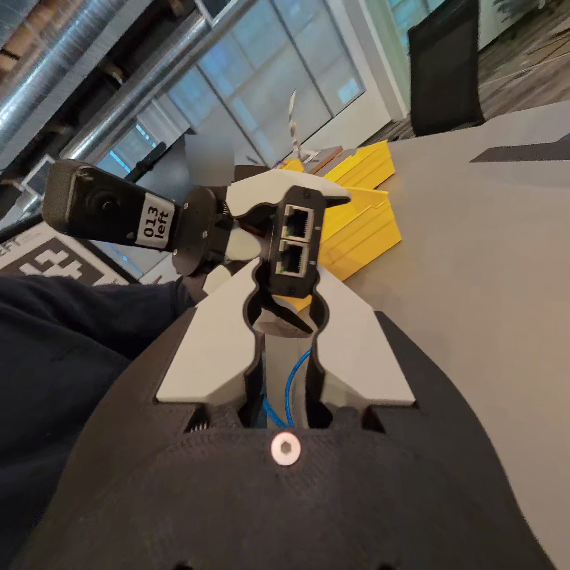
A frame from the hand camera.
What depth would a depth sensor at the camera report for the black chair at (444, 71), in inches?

38.8 inches.

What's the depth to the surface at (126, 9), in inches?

I'd estimate 90.8 inches.

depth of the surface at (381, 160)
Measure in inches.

Its depth is about 29.6 inches.

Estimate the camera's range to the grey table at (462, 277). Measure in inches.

That's 12.7 inches.

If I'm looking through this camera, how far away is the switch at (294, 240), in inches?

About 4.5 inches.

